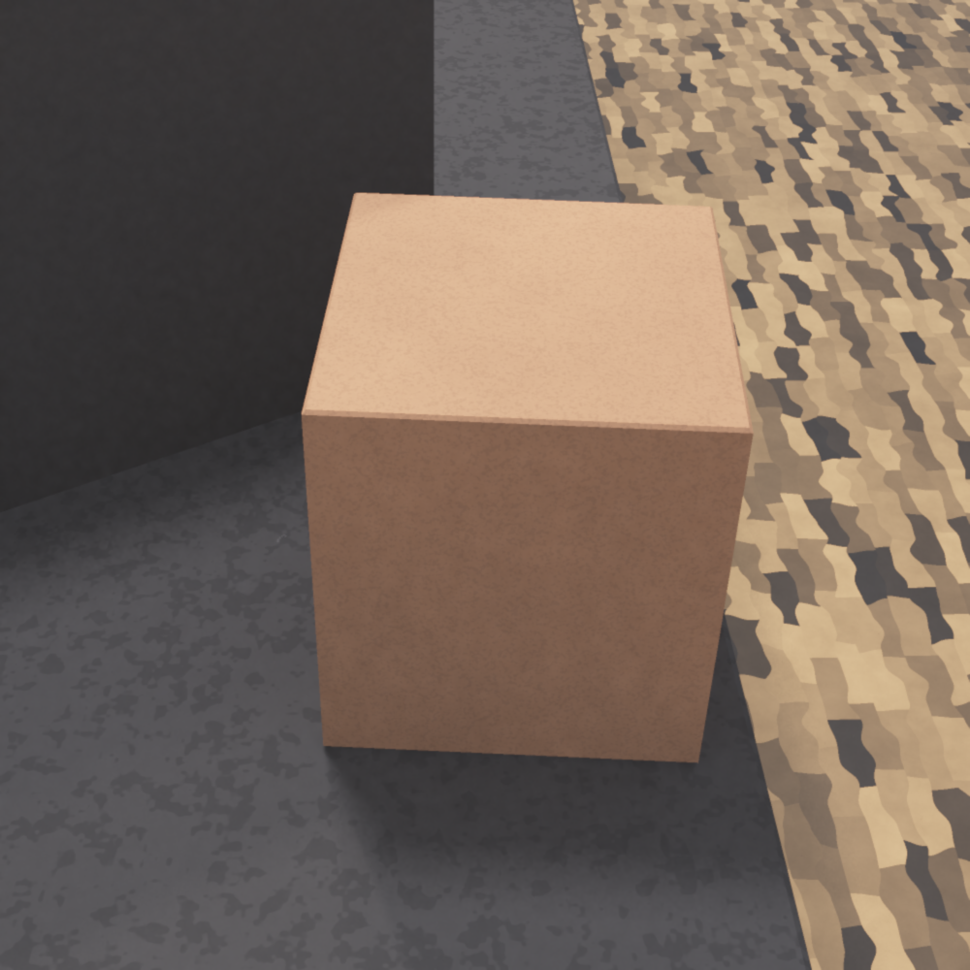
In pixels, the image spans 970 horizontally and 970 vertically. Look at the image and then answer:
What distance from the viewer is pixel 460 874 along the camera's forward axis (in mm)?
326

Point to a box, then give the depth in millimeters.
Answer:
[524, 476], 301 millimeters

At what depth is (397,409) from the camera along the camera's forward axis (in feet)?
0.965

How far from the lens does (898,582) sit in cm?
181.6

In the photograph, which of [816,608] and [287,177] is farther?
[816,608]

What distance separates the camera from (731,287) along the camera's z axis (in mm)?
2379

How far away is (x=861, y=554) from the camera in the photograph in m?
1.857

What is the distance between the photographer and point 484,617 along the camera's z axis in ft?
1.068

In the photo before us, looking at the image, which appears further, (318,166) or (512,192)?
(512,192)

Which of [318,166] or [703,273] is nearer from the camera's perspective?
[703,273]

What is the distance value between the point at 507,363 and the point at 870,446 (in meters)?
1.813

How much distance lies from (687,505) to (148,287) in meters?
0.182

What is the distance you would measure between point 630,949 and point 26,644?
17.4 centimetres

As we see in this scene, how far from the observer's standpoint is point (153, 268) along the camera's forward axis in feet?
1.336

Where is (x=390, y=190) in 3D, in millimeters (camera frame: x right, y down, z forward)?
(-28, -88, 439)

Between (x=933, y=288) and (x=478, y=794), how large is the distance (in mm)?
2211

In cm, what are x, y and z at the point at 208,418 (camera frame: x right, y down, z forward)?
(-8.4, -2.0, 44.6)

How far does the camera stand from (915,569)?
1.836 metres
